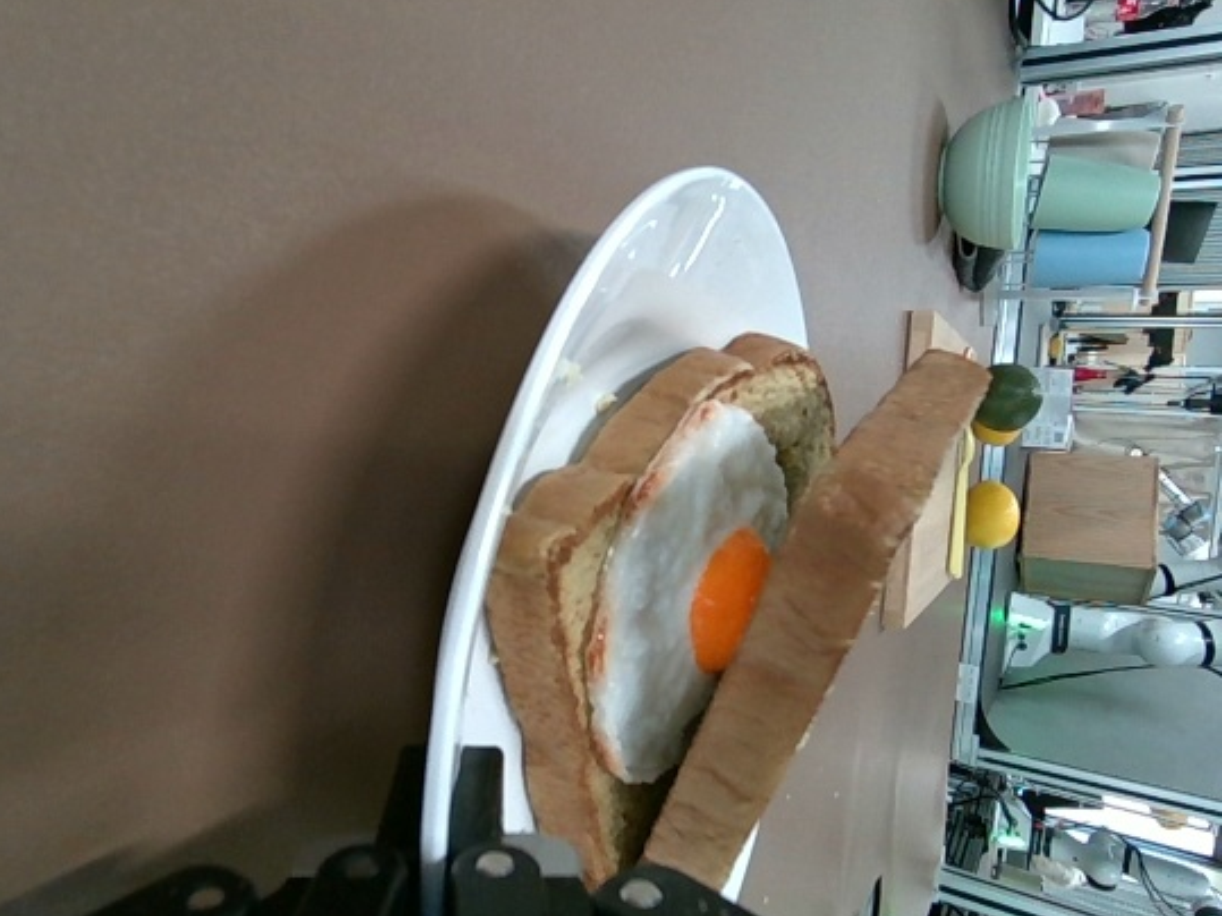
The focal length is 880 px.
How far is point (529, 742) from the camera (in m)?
0.18
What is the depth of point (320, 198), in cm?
13.8
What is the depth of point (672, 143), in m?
0.25
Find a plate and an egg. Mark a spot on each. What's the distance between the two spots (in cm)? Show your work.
Plate: pixel (690, 268), depth ~ 20.3 cm
Egg: pixel (706, 513), depth ~ 18.7 cm
Difference across the image ~ 5.6 cm
Depth difference = 20.3 - 18.7 = 1.6 cm
Total distance = sqrt(difference across the image**2 + depth difference**2) = sqrt(5.6**2 + 1.6**2) = 5.8 cm
